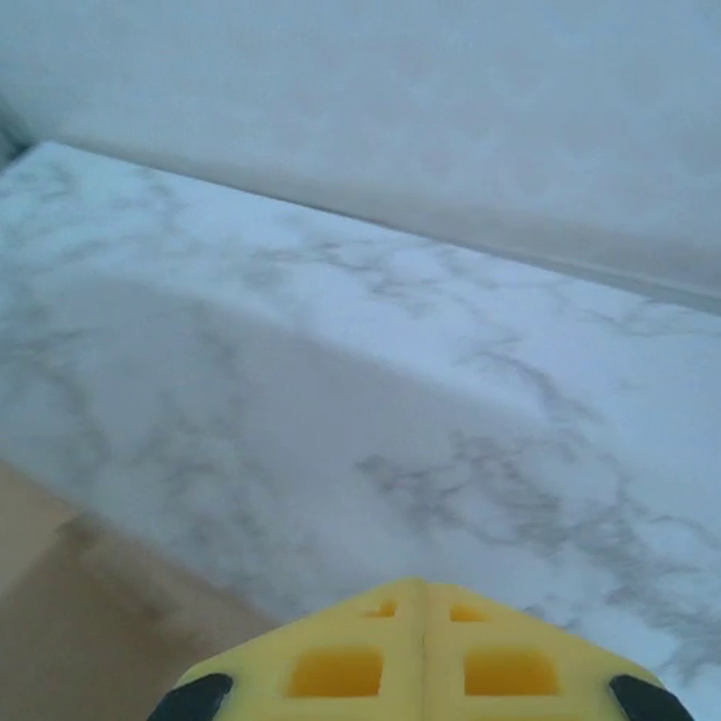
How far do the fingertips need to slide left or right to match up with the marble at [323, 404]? It comes to 6.1 centimetres left.
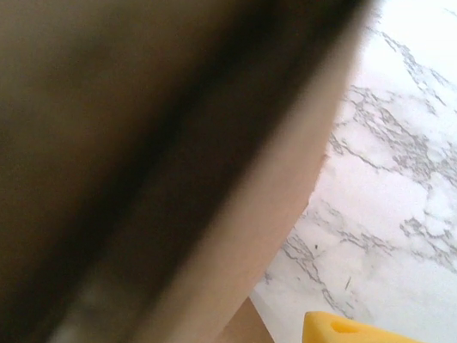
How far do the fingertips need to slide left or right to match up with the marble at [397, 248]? It comes to 8.7 centimetres right.
